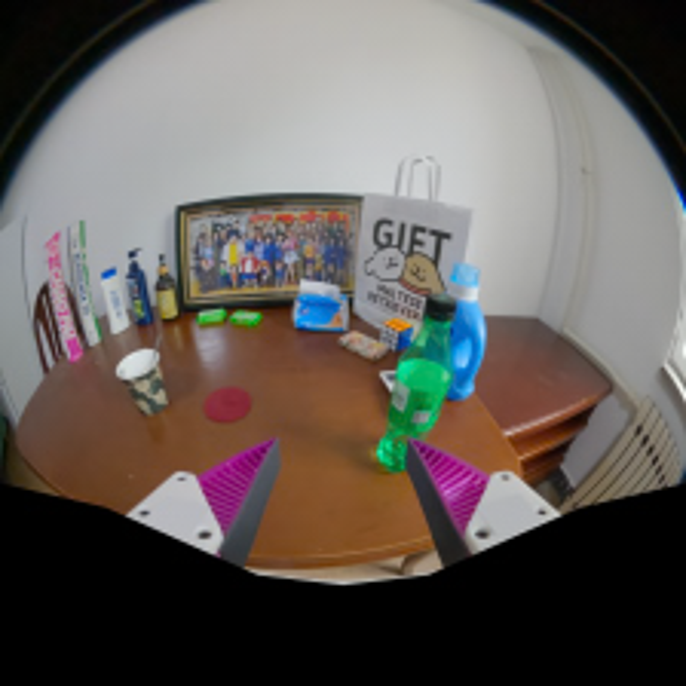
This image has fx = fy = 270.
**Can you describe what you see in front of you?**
I see a brown wooden table with a camouflage-patterned paper cup, a red disc, a green bottle, a puzzle cube and several other bottles and packages on it. A framed group photo and a paper gift bag stand at the back against a pale wall. My two gripper fingers, with purple ribbed inner surfaces, reach in from the bottom.

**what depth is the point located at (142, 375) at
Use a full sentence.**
Along the camera's viewing axis, the point located at (142, 375) is 13.3 inches out.

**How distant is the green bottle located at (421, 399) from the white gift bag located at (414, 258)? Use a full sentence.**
The green bottle located at (421, 399) lies at a distance from the white gift bag located at (414, 258) of about 16.4 inches.

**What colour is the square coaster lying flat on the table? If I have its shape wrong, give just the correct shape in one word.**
Round

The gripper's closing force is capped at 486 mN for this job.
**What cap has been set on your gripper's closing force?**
My closing force is capped at 486 mN.

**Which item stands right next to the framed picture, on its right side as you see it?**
The paper gift bag

